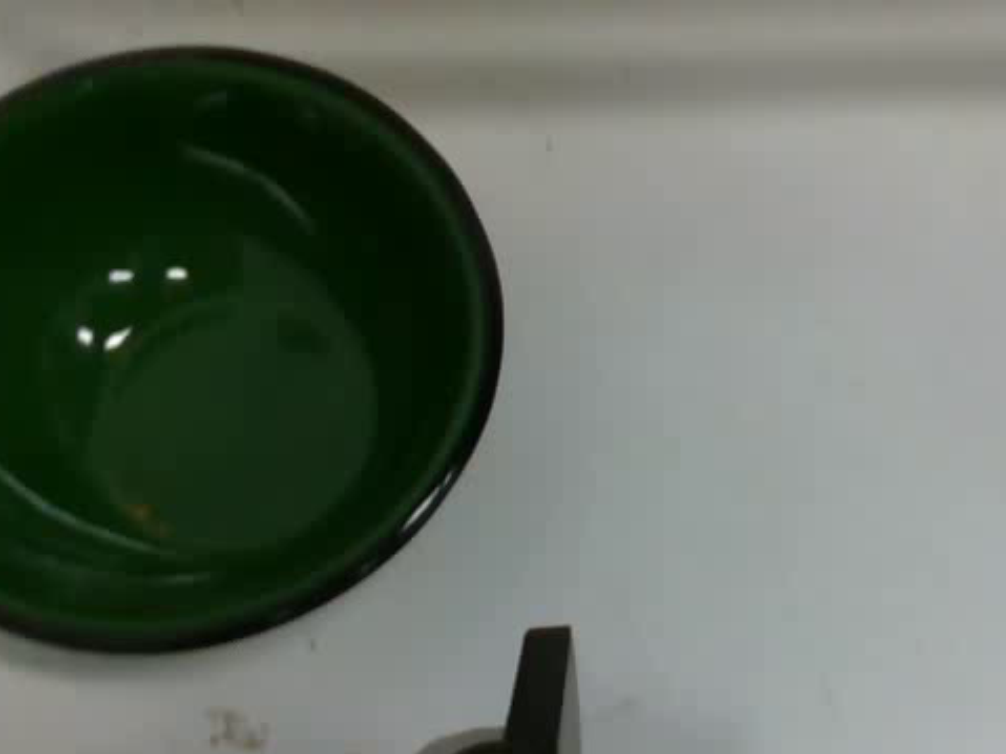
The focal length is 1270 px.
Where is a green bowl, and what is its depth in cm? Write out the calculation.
Position in the image: (206, 347)
Opposite edges: (239, 51), (239, 637)
Size in pixels = 637 - 51 = 586 px
Real size ~ 14.1 cm
Distance = focal length * real size / size in pixels = 1270 * 14.1 / 586 = 30.6 cm
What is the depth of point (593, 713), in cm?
32.0
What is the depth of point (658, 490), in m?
0.340
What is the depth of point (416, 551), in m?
0.331
